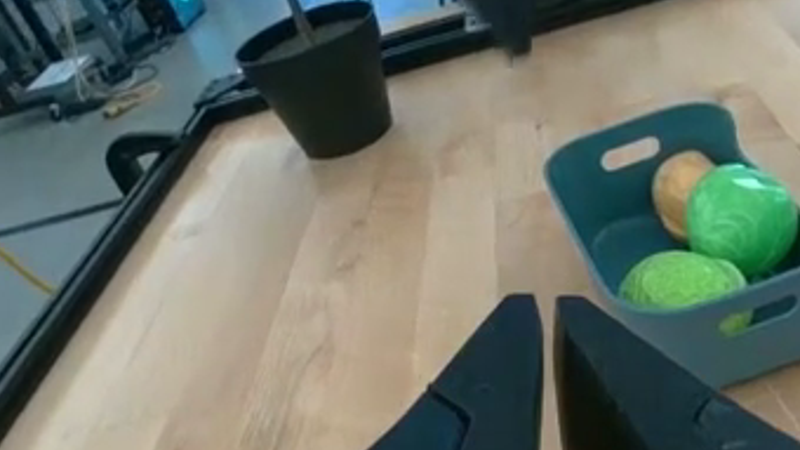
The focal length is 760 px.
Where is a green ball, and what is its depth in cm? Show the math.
Pixel: (740, 208)
Edges: (693, 194), (792, 243)
Span in pixels = √((792 − 693)² + (243 − 194)²) = 110 px
Real span ≈ 4.9 cm
Distance = focal length × real span ÷ span in pixels = 760 × 4.9 ÷ 110 = 33.9 cm
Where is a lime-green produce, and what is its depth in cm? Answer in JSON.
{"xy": [676, 279], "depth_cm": 32.5}
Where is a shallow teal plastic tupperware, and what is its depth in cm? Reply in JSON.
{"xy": [603, 196], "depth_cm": 42.6}
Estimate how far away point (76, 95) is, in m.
4.227
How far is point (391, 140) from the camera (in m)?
0.636
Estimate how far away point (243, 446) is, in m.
0.383
